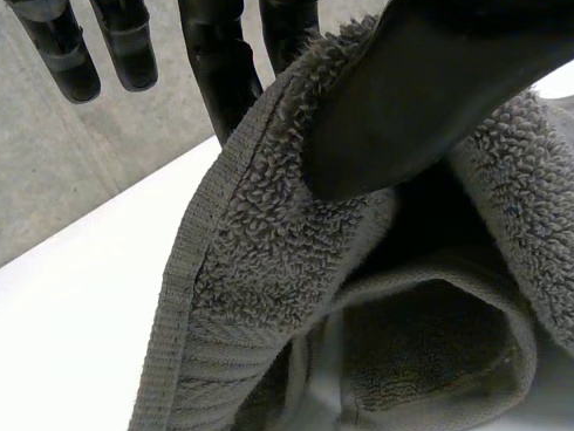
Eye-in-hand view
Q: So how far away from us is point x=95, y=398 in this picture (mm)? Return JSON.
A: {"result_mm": 279}
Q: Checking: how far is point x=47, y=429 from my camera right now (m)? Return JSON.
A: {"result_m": 0.270}
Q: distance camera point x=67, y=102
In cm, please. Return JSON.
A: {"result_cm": 62.1}
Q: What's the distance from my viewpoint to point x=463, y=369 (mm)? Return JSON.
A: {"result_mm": 190}
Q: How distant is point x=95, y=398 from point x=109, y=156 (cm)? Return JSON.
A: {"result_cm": 45.7}
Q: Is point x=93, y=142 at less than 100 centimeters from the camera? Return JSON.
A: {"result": true}
